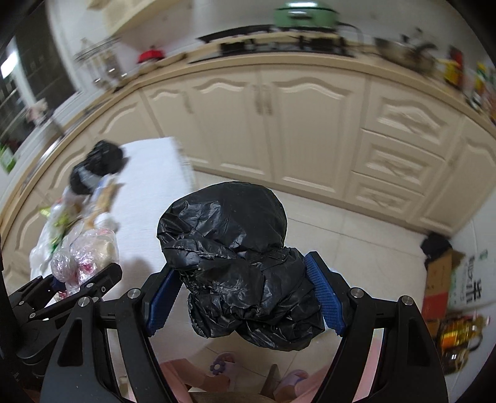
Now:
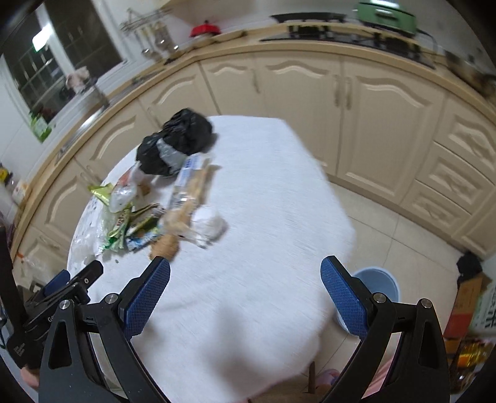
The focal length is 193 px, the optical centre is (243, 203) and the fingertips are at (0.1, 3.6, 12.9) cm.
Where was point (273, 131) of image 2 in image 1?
[164, 149]
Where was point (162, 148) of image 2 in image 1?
[82, 174]
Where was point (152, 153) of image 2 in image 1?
[77, 179]
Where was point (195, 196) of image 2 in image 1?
[101, 207]
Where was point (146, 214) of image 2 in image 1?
[74, 225]
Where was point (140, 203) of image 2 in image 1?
[74, 218]
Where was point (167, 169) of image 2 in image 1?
[88, 190]
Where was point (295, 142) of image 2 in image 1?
[173, 154]
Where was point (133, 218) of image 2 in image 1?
[67, 228]
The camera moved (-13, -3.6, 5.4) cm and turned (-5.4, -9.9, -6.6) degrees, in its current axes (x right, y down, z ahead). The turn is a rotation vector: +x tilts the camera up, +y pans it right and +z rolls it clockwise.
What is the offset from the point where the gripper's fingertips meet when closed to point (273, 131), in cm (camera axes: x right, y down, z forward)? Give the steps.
Same point in image 1: (164, 149)
Lens distortion: too large to triangulate
Estimated depth ≈ 29.6 cm
Right of the camera ≈ 4.8 cm
Down from the camera ≈ -11.8 cm
From the fingertips = (right, down, depth) − fingertips = (4.8, -11.8, 29.6) − (0.1, 3.6, 12.9) = (4.7, -15.4, 16.7) cm
Would the fingertips close on that exact spot? no
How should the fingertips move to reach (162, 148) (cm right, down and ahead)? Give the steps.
Same point in image 1: (82, 174)
Lens distortion: too large to triangulate
Estimated depth ≈ 26.2 cm
Right of the camera ≈ -12.2 cm
Down from the camera ≈ -8.4 cm
From the fingertips = (right, down, depth) − fingertips = (-12.2, -8.4, 26.2) − (0.1, 3.6, 12.9) = (-12.3, -12.0, 13.3) cm
Would the fingertips close on that exact spot? no
